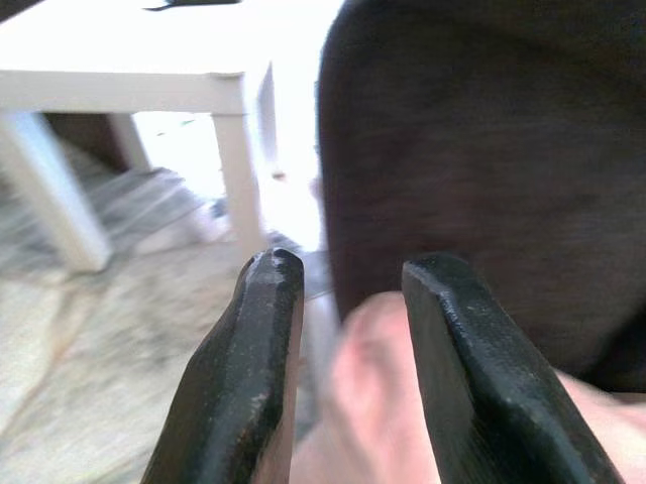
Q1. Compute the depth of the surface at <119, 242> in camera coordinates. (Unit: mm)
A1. 744 mm

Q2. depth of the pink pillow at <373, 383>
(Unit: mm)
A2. 230 mm

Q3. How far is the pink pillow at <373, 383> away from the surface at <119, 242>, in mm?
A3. 655 mm

